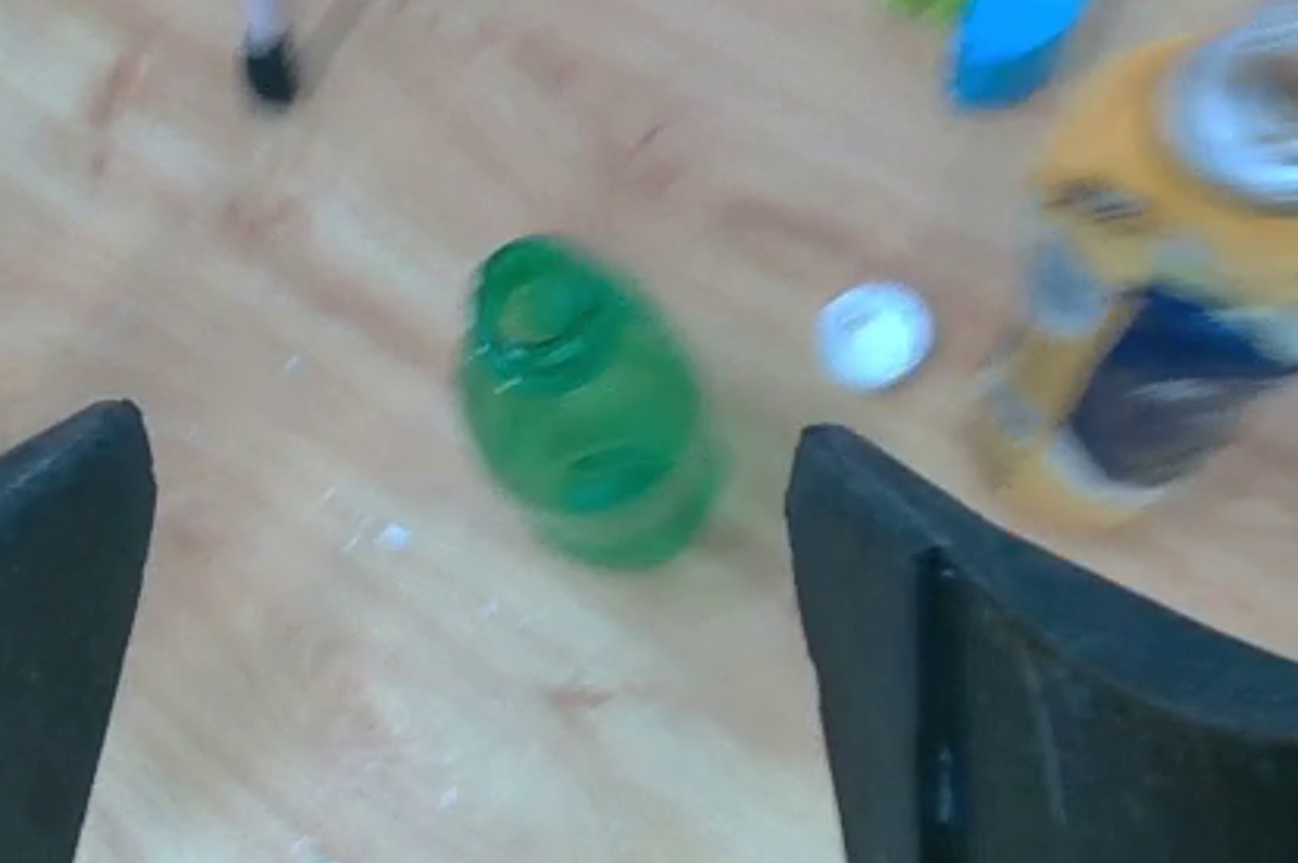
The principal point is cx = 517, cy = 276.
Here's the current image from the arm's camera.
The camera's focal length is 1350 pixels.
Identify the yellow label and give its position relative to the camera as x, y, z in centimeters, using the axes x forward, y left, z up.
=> (24.2, -12.3, 0.1)
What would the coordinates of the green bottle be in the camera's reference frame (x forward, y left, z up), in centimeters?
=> (28.4, -1.4, -2.5)
